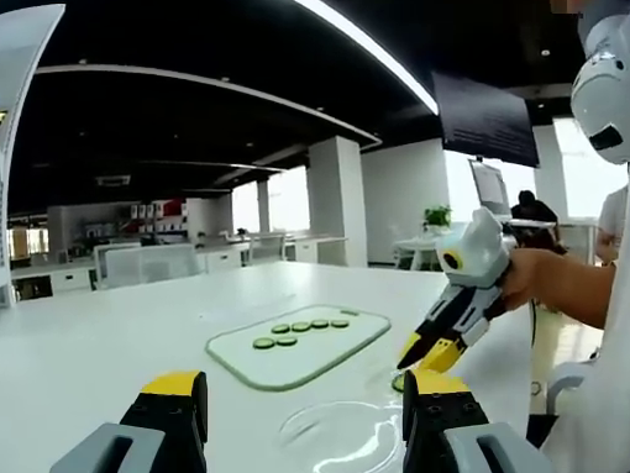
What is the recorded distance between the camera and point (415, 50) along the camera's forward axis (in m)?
2.20

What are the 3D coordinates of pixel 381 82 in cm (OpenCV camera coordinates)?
(91.6, -210.3, 303.1)

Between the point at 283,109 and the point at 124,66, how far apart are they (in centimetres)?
240.8

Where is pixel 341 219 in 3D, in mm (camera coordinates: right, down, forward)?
(468, -305, 4582)

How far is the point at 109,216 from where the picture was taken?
4.65 metres

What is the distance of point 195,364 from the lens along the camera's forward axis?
0.31 metres

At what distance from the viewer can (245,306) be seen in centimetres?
59.7

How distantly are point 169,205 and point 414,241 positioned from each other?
5.39m

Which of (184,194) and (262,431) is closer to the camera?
(262,431)

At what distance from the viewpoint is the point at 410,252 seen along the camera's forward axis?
98.62 inches

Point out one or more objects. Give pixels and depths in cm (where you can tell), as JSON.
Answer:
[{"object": "slice", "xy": [398, 380]}, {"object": "cutting board", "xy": [326, 358], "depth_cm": 32.2}, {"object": "lid", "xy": [339, 442], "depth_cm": 17.0}]

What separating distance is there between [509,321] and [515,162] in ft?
2.77

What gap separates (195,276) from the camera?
3.428ft

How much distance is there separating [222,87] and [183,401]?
319.1 cm

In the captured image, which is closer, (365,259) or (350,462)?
(350,462)

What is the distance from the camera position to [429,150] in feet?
15.22

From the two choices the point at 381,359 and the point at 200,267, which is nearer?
the point at 381,359

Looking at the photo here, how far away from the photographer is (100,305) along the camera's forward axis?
1.805 feet
